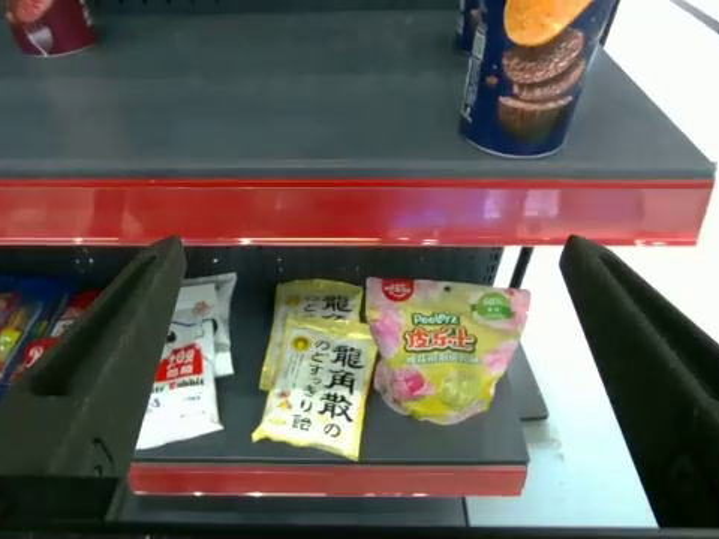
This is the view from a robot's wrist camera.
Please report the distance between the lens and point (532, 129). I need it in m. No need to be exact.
0.28m
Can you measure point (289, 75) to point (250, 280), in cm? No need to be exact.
45cm
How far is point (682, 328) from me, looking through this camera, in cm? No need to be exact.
10cm
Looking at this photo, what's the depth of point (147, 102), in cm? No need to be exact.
34cm
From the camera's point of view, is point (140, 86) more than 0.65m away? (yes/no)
no
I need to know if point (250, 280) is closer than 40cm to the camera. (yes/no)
no
